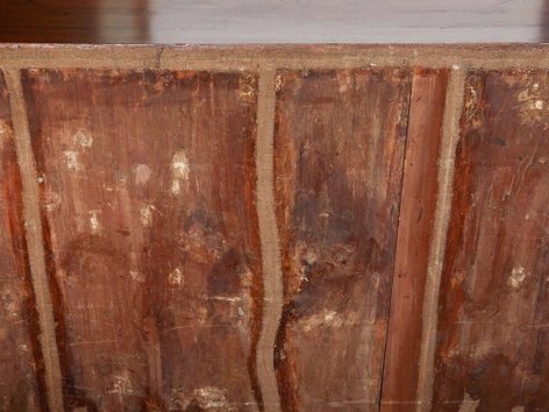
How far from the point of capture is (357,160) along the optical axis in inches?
66.3

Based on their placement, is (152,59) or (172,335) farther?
(172,335)

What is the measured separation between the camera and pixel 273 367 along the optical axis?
192 cm

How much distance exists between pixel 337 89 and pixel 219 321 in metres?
0.56

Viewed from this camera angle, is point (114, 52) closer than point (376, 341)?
Yes

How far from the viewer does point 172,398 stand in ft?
6.43

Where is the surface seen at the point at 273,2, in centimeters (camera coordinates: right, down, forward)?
(0, -41, 185)

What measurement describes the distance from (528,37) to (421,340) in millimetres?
661

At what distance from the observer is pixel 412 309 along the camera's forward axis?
1.85 meters

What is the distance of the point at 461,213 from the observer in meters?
1.74

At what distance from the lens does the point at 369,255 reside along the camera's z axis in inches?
70.7

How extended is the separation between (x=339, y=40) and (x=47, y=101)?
53cm

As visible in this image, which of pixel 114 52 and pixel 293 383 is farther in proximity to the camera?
pixel 293 383

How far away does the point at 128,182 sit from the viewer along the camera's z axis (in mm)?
1698

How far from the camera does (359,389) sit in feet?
6.44

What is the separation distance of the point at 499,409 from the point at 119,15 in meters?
1.15

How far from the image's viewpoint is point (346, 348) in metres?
1.91

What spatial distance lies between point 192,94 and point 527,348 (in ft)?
2.90

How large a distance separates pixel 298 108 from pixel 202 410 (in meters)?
0.74

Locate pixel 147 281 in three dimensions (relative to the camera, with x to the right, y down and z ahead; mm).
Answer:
(-255, 150, 1814)

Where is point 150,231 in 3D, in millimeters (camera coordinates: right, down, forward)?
(-240, 48, 1754)
